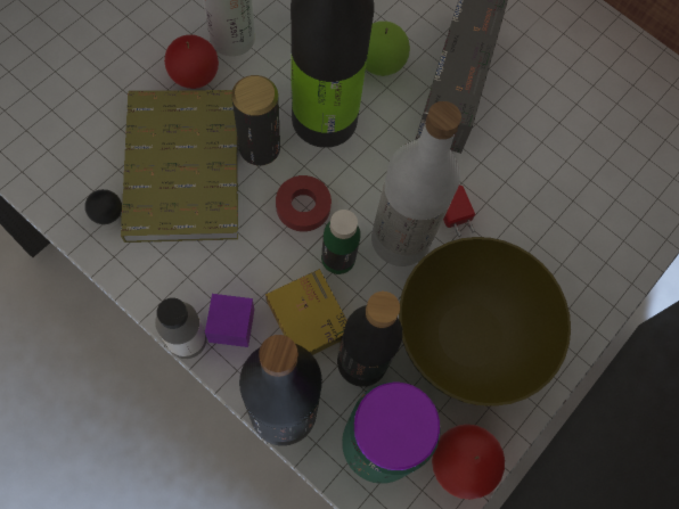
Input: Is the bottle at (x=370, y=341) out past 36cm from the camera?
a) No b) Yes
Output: b
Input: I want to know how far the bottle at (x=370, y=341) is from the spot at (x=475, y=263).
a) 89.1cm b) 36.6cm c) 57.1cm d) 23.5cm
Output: d
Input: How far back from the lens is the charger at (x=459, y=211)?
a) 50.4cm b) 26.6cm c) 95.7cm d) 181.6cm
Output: c
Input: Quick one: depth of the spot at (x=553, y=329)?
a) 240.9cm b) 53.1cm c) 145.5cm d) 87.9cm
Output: d
